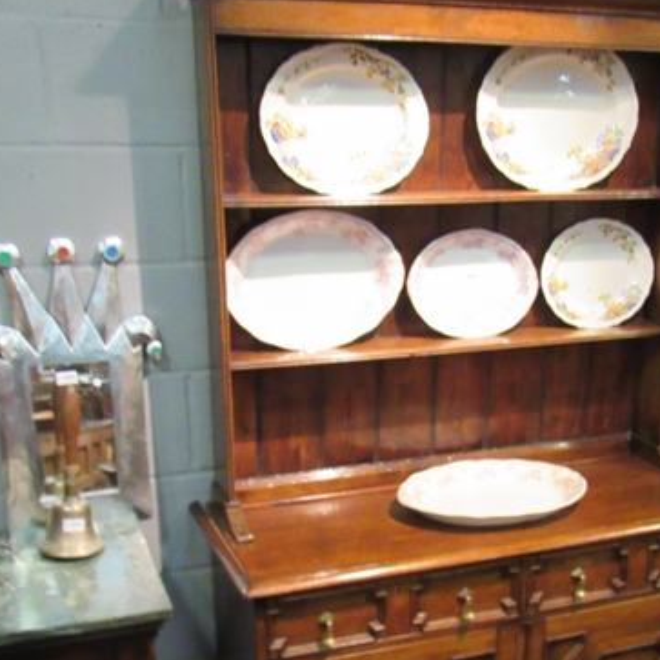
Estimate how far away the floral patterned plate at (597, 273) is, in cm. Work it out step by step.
Endpoints: (540, 272), (655, 272)
Actual size: about 27.1 cm
Size in the image = 655 - 540 = 115 px
Focal length: about 1010 px
Distance from the camera = focal length * actual size / size in the image = 1010 * 27.1 / 115 = 238.0 cm
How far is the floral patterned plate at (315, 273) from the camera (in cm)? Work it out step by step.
Endpoints: (225, 280), (405, 280)
Actual size: about 38.0 cm
Size in the image = 405 - 225 = 180 px
Distance from the camera = focal length * actual size / size in the image = 1010 * 38.0 / 180 = 213.2 cm
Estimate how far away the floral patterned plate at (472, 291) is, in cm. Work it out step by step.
Endpoints: (406, 284), (538, 284)
Actual size: about 29.8 cm
Size in the image = 538 - 406 = 132 px
Distance from the camera = focal length * actual size / size in the image = 1010 * 29.8 / 132 = 228.0 cm
